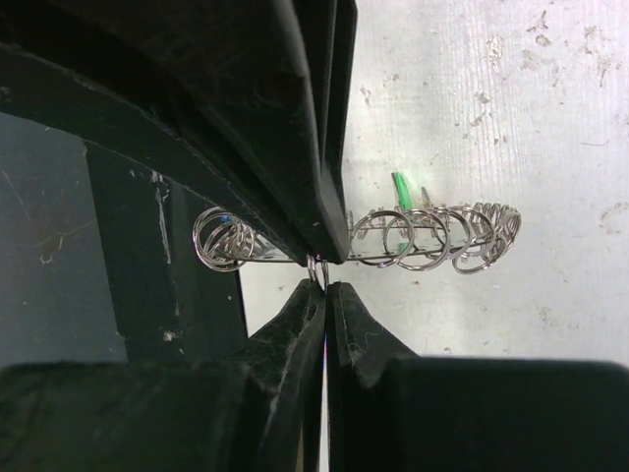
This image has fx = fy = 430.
pixel (128,313) distance from lens:
16.5in
more distant: pixel (380,26) or pixel (78,275):
Pixel (78,275)
estimated depth of pixel (85,209):
16.3in
measured distance pixel (380,26) to pixel (38,275):
15.8in
pixel (38,275) depth beyond pixel (501,61):
5.2in
distance from camera to pixel (58,268):
17.0in
measured distance pixel (85,209) to pixel (58,268):
2.8in
